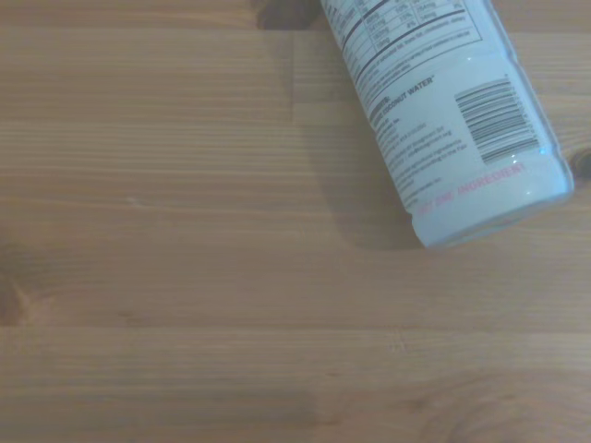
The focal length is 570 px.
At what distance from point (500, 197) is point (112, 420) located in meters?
0.18

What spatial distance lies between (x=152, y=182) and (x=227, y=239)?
4.4 centimetres

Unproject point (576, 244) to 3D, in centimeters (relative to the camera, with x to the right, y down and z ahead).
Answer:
(12.6, 0.9, 25.6)

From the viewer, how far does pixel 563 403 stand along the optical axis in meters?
0.24

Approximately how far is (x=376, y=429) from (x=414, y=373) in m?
0.03

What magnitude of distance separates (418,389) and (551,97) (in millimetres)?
149

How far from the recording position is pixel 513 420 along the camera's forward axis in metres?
0.24

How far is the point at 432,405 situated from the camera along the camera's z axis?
0.803 feet

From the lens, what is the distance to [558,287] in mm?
252

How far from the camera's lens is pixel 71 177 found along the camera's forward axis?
265 mm

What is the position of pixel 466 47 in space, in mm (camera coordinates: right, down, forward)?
(66, -68, 218)

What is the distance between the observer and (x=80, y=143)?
0.27 metres

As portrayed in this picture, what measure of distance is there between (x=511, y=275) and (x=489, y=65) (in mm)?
93

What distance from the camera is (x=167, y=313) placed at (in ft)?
0.83

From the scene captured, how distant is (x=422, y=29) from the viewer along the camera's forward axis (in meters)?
0.22

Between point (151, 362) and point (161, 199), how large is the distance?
0.07 metres

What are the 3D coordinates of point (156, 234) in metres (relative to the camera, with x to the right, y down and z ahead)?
(-0.063, 0.005, 0.260)

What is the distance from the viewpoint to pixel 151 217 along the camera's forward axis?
10.28 inches
